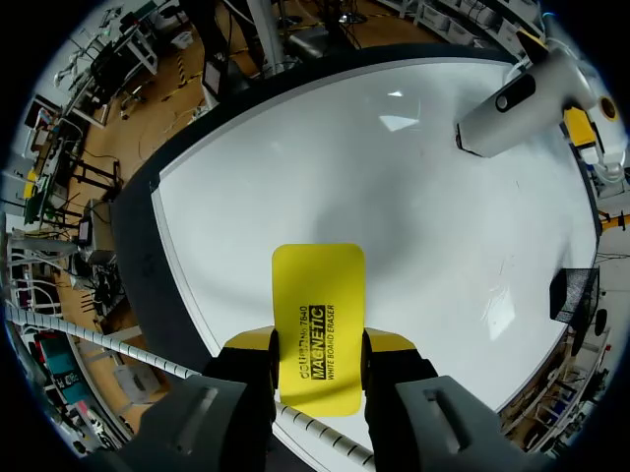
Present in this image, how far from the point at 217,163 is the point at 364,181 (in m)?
0.164

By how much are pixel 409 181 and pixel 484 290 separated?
153 mm

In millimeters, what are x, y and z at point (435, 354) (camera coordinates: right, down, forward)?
(126, 124, 176)

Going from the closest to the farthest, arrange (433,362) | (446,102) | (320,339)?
1. (320,339)
2. (433,362)
3. (446,102)

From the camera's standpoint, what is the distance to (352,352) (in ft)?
0.305

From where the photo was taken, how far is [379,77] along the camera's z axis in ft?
0.670

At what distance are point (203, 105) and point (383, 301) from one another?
5.113 feet

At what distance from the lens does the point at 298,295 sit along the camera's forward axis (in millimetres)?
97

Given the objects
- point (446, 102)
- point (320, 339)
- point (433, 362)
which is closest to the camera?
point (320, 339)

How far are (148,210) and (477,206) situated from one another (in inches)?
16.37

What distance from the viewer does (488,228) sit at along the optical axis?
0.183 meters

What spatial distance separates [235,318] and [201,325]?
0.049 meters

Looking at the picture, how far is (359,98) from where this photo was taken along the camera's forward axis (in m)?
0.202

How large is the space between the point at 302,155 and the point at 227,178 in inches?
3.31

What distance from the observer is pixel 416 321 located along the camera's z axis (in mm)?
181

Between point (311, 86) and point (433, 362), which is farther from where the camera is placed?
point (311, 86)

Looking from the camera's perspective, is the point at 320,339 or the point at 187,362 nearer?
the point at 320,339

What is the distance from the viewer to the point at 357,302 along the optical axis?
3.82 inches

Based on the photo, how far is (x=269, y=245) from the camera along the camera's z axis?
0.636ft

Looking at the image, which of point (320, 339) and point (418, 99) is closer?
point (320, 339)

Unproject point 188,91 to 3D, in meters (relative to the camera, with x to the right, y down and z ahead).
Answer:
(-1.067, -1.207, 1.102)

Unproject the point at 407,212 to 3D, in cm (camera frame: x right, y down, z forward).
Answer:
(8.5, -2.7, 19.0)

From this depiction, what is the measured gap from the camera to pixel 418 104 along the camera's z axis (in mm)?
198
